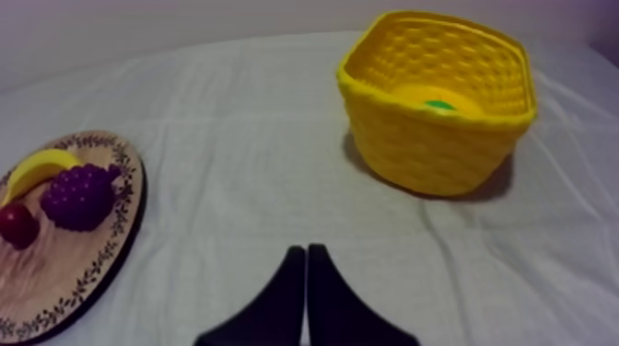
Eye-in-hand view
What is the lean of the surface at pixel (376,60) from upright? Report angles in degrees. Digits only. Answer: 8
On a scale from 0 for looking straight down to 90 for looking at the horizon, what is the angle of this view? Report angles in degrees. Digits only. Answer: 43
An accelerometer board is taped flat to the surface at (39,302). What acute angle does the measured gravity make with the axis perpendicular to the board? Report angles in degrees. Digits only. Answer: 9
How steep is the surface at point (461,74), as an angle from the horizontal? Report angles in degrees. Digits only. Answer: 81
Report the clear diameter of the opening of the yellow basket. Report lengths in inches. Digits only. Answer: 8.4
